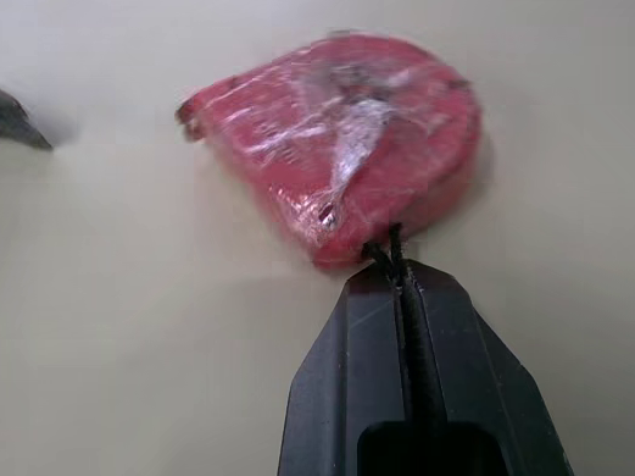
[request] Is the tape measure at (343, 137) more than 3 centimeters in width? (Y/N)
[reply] Y.
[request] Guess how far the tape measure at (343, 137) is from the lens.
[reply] I'd estimate 10.1 centimeters.
